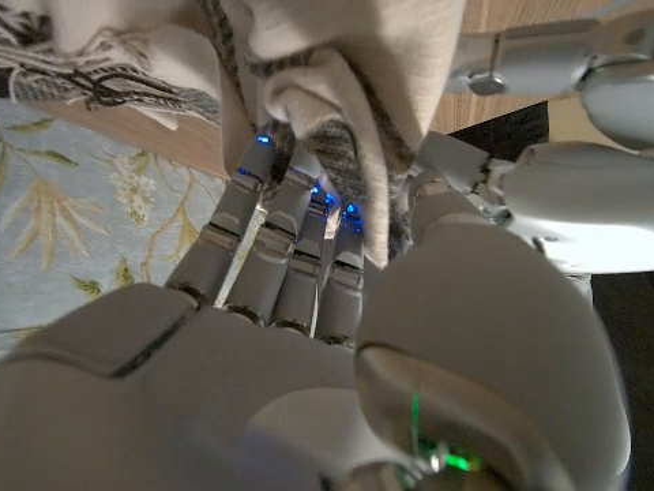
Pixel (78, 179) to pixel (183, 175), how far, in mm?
187mm
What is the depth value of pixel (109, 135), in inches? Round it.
17in
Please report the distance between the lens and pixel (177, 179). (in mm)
553mm
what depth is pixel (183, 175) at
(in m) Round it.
0.57m
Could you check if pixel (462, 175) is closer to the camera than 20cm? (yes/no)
yes
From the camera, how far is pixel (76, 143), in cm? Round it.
40cm
